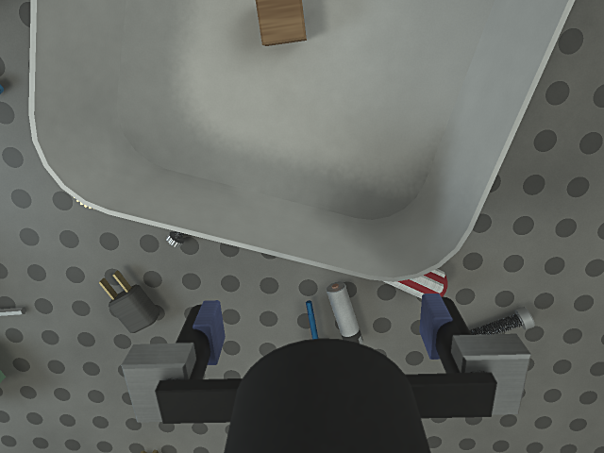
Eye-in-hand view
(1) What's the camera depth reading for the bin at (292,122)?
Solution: 26.1 centimetres
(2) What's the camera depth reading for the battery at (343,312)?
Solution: 29.8 centimetres
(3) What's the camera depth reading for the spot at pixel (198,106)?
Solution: 26.0 centimetres
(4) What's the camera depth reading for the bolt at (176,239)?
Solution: 28.7 centimetres
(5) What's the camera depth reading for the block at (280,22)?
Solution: 22.1 centimetres
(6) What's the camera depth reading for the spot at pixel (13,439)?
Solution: 37.2 centimetres
